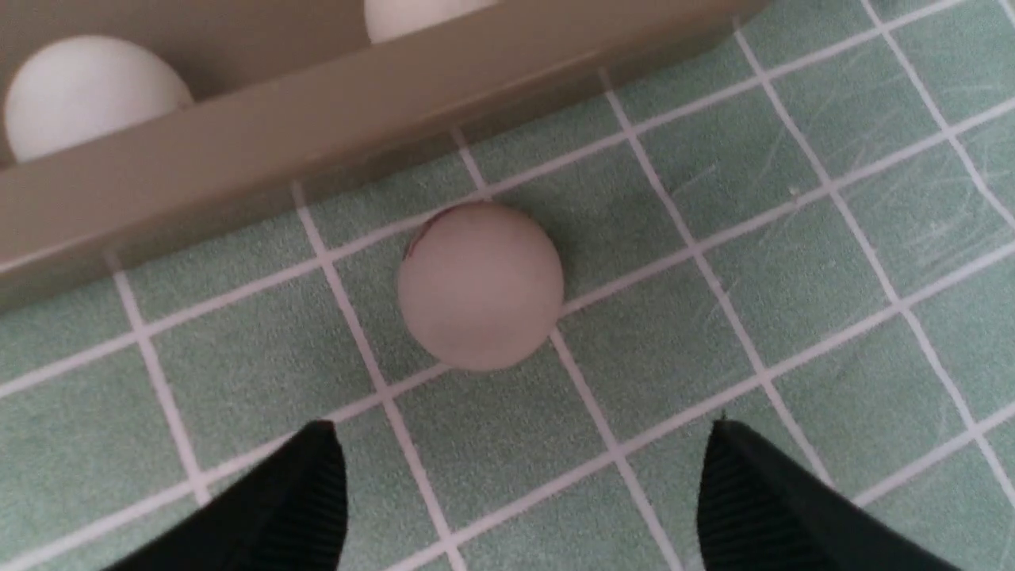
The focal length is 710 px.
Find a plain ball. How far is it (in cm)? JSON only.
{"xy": [480, 272], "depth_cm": 15.7}
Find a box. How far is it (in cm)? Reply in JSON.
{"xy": [322, 101], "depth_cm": 10.2}
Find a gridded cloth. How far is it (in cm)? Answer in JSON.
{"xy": [770, 195], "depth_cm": 21.2}
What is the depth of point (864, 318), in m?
0.205
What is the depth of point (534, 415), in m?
0.185
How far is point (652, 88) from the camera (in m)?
0.216
